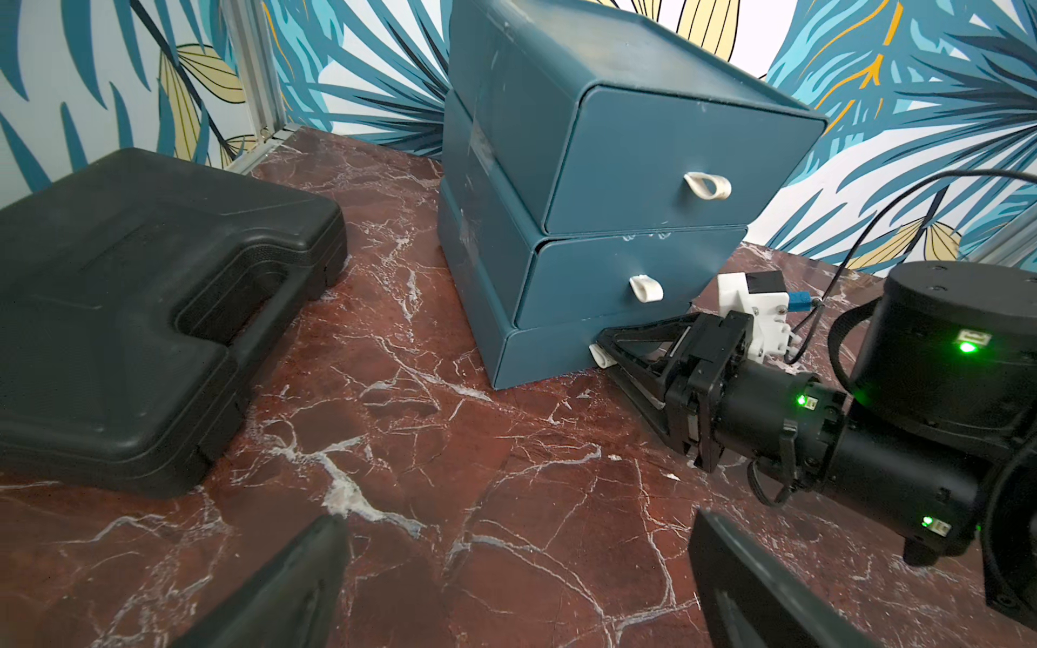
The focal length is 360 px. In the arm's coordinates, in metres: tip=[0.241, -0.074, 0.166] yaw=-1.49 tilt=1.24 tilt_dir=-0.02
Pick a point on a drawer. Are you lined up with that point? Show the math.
Drawer: pixel (613, 111)
Going straight down, the gripper lands at: (442, 616)
Offset right in the image ≈ 0.030 m
Offset up in the image ≈ 0.149 m
Image right, in the arm's axes = (cos(yaw), sin(yaw)) = (cos(-1.49), sin(-1.49)) = (0.081, -0.997)
Image up, in the arm's axes = (-sin(yaw), cos(yaw)) = (0.997, 0.081)
Move = offset right · image right + offset up · image up = 0.030 · (0.081, -0.997) + 0.149 · (0.997, 0.081) = (0.151, -0.018) m
Target = tip + move = (0.241, -0.074) + (0.151, -0.018) = (0.392, -0.092) m
Distance to move = √(0.151² + (-0.018)²) = 0.152 m
Lined up (within 0.02 m)? 0.152 ≥ 0.02, so no
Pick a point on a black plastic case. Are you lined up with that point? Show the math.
Black plastic case: pixel (163, 262)
Going straight down, the gripper lands at: (442, 616)
Offset right in the image ≈ -0.213 m
Offset up in the image ≈ 0.165 m
Image right, in the arm's axes = (cos(yaw), sin(yaw)) = (cos(-1.49), sin(-1.49)) = (0.081, -0.997)
Image up, in the arm's axes = (-sin(yaw), cos(yaw)) = (0.997, 0.081)
Move = offset right · image right + offset up · image up = -0.213 · (0.081, -0.997) + 0.165 · (0.997, 0.081) = (0.147, 0.226) m
Target = tip + move = (0.241, -0.074) + (0.147, 0.226) = (0.388, 0.152) m
Distance to move = √(0.147² + 0.226²) = 0.270 m
Lined up (within 0.02 m)? 0.270 ≥ 0.02, so no
